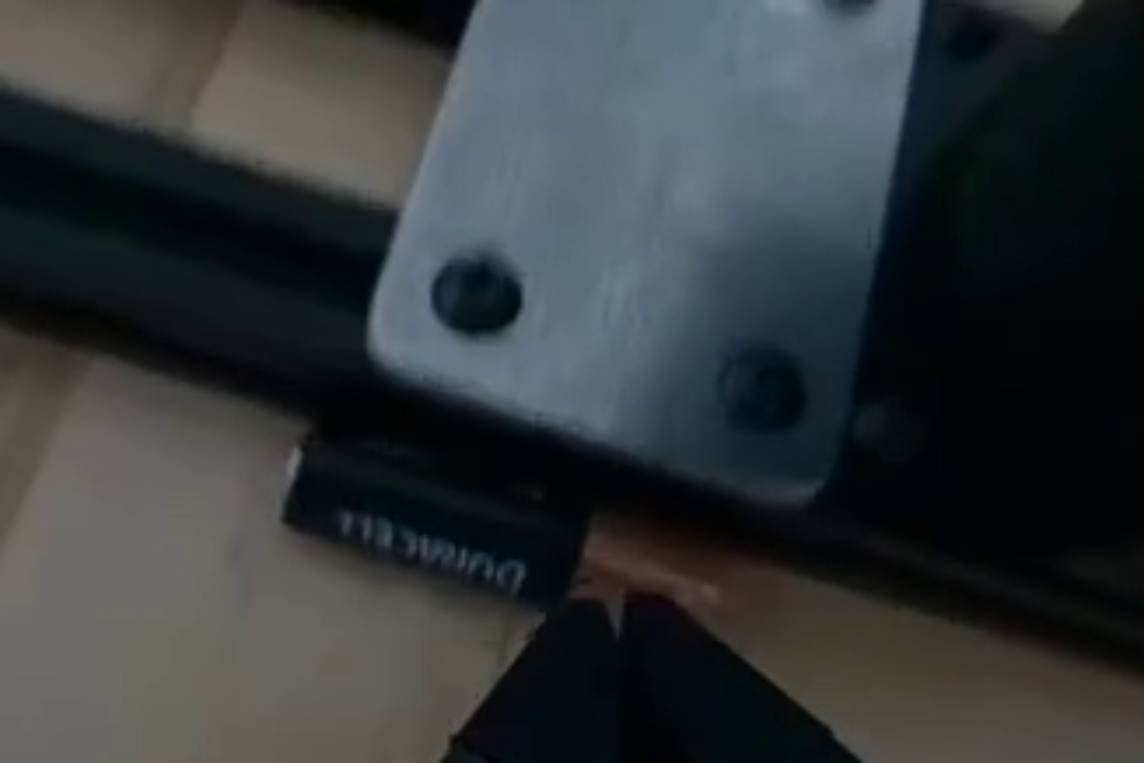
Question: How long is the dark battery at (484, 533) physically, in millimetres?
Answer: 32 millimetres

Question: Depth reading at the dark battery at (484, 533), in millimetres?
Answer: 121 millimetres

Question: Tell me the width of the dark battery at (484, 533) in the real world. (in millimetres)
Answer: 11 millimetres

